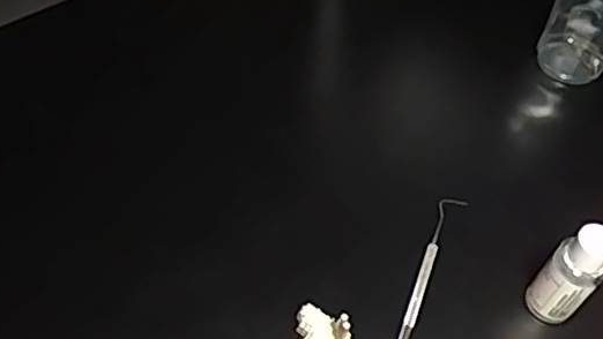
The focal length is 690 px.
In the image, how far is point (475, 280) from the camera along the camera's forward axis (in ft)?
1.64

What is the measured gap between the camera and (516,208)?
494 millimetres

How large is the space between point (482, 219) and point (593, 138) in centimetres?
9.5

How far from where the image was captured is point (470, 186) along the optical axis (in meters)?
0.49

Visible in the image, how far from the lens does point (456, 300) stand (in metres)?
0.50

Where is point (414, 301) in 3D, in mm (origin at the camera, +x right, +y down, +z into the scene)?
(54, 64, 334)

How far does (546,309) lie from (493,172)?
17.6 centimetres

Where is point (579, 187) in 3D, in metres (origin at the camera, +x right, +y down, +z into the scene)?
(0.199, 0.013, 0.495)

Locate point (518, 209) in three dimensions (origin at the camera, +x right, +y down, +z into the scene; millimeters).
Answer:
(155, 28, 495)

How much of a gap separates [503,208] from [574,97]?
3.58 inches

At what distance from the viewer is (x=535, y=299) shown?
1.093ft

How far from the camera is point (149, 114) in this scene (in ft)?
1.76

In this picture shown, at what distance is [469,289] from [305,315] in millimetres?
219

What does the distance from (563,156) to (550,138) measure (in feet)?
0.05

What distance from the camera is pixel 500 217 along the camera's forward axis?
0.49 metres

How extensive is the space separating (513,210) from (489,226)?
0.02m

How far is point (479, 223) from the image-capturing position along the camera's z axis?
1.620 ft

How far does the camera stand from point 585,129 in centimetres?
48.2
